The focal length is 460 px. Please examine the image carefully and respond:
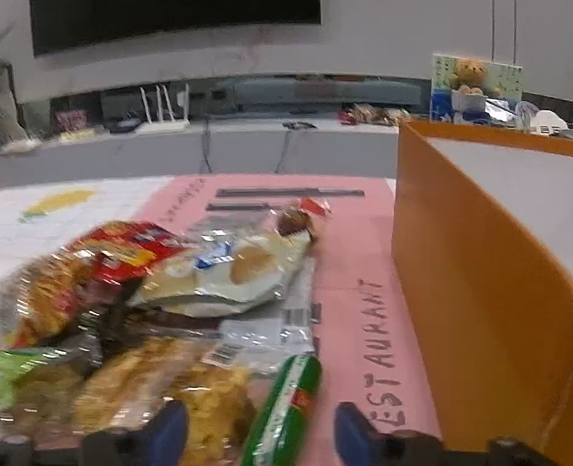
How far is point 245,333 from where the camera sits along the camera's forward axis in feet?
0.862

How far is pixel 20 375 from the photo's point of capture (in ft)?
0.576

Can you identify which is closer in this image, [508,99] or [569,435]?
[569,435]

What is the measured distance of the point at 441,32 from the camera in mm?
1595

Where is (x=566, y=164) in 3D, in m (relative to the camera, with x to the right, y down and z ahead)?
(0.245, -0.069, 0.347)

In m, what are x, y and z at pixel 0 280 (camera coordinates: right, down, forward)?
(-0.256, 0.035, 0.354)

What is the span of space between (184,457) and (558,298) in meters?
0.153

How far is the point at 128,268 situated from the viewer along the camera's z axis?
0.308 meters

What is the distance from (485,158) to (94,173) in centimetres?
157.6

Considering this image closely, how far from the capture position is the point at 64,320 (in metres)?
0.251

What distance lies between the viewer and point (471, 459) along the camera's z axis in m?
0.084

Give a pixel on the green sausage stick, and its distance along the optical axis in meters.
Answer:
[283,420], 0.181 meters

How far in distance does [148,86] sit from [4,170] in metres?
0.695

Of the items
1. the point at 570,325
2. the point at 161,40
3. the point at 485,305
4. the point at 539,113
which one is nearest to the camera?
the point at 570,325

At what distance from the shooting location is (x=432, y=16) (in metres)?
1.574

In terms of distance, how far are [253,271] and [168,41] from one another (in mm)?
1684

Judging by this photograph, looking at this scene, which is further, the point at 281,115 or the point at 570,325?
the point at 281,115

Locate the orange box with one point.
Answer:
[502,282]

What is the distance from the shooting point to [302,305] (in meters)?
0.291
